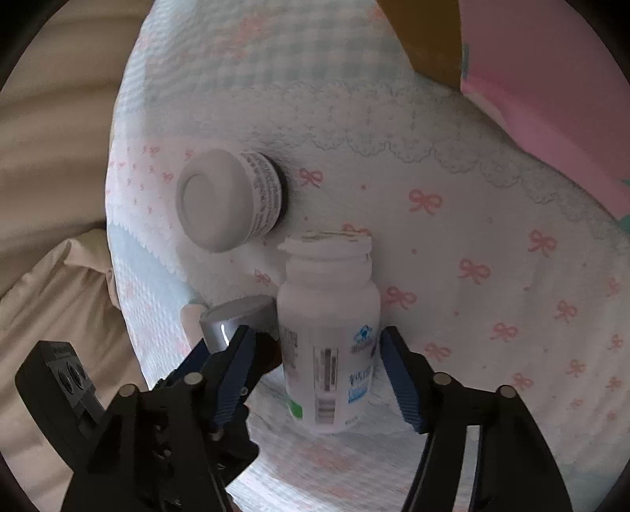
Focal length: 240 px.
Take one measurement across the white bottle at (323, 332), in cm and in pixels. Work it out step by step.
Real size: about 4.8 cm
Opposite edges: (280, 335), (379, 329)
Apparent size = sqrt((379 - 280)^2 + (335 - 329)^2) = 99 px
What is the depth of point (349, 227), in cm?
12.4
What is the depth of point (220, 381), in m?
0.076
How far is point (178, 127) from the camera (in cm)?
16.8
